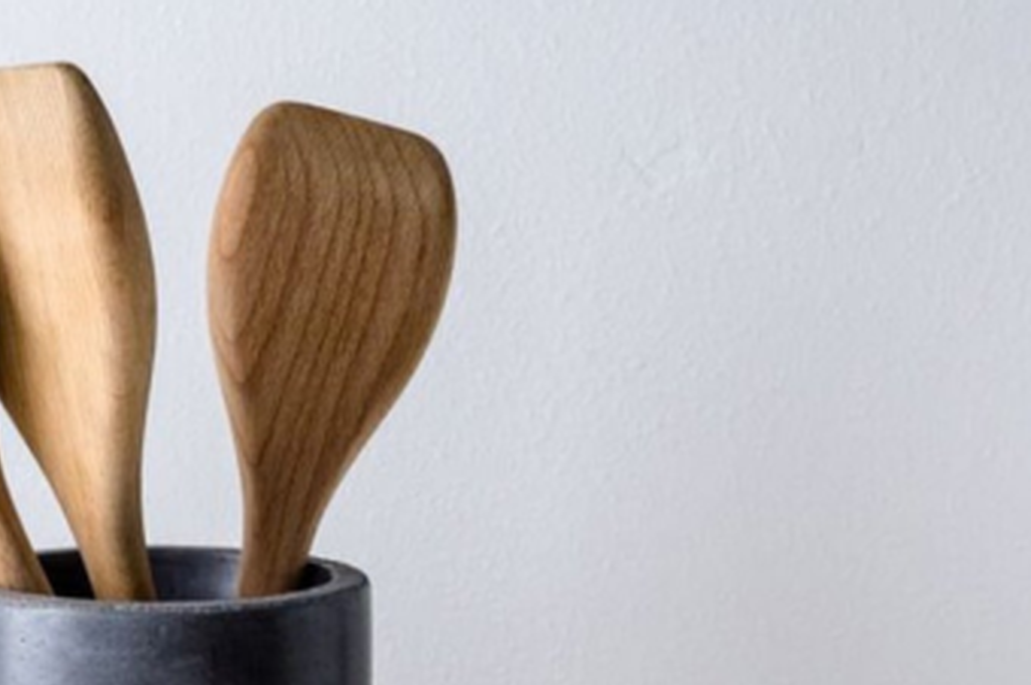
| more distant: pixel (150,83) or the wooden utensil at (59,289) | pixel (150,83) |
| pixel (383,534) depth (cm) | 129 |
| distance from camera to pixel (459,383) (cm) | 128 |
| measured depth of pixel (192,31) (cm) | 126 |
| distance from the wooden utensil at (59,289) to pixel (459,383) (cm) | 24 |
